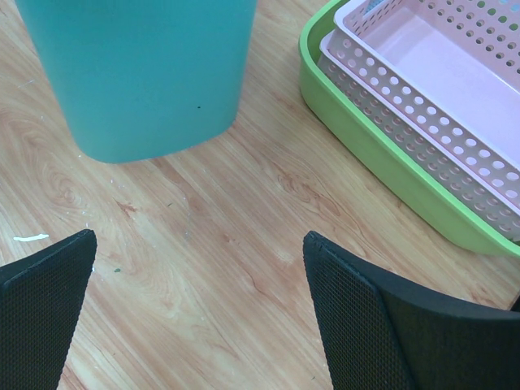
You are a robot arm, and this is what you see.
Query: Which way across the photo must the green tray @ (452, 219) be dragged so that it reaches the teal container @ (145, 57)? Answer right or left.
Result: Left
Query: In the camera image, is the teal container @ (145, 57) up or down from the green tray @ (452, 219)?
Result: Up
